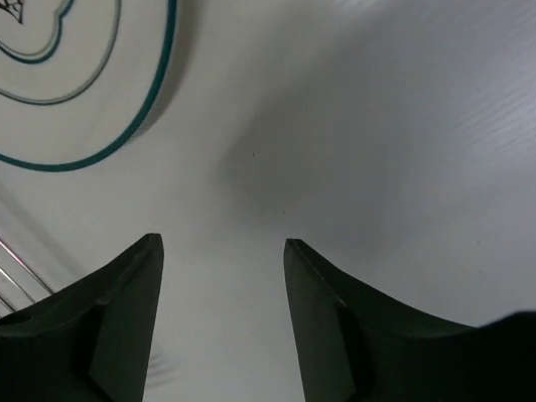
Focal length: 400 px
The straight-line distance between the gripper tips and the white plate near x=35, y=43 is 5.7 inches.
